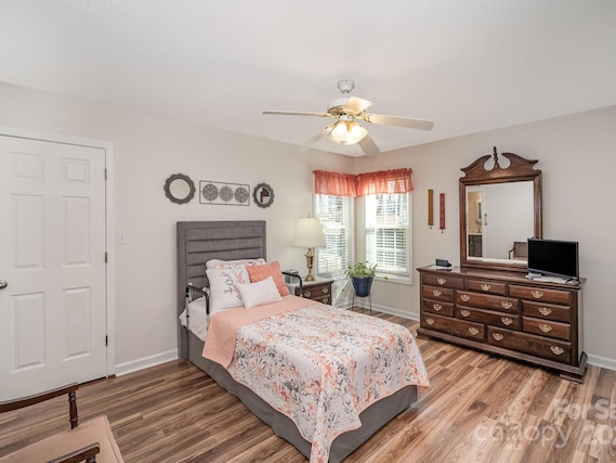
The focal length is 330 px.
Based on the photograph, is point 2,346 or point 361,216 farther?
point 361,216

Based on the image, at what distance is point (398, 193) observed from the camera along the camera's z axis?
15.9 feet

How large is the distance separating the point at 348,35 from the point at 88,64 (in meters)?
1.83

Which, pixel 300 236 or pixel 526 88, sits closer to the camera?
pixel 526 88

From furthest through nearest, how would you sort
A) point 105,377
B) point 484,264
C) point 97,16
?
1. point 484,264
2. point 105,377
3. point 97,16

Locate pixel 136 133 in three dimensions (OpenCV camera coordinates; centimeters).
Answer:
(-170, -97, 332)

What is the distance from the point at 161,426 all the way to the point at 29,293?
160cm

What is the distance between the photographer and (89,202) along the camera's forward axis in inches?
121

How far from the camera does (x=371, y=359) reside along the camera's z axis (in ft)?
7.21

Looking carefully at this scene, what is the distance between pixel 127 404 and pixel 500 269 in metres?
4.00

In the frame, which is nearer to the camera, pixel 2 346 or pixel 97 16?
pixel 97 16

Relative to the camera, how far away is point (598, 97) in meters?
2.87

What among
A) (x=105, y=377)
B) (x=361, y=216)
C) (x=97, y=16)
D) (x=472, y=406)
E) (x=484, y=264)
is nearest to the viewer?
(x=97, y=16)

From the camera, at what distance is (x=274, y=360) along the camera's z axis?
224 centimetres

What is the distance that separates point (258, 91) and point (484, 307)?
3176mm

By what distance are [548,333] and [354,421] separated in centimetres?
230

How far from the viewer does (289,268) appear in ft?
15.0

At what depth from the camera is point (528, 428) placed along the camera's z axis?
7.38ft

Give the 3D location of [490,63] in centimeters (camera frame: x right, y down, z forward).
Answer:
(130, -119, 227)

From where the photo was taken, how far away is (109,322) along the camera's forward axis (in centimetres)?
318

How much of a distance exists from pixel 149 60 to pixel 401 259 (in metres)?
4.00

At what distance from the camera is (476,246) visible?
13.2 feet

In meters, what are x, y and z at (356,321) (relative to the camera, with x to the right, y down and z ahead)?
(0.41, 0.75, 2.72)
